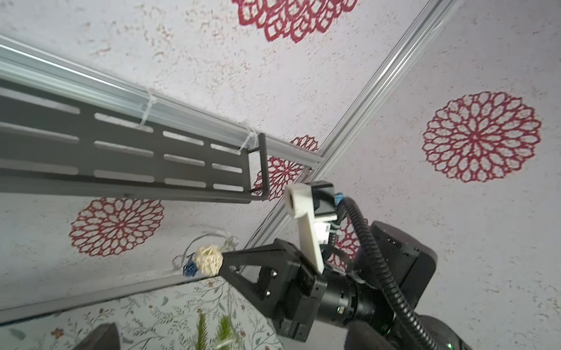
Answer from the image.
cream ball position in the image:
(x=207, y=260)
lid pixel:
Not in the image
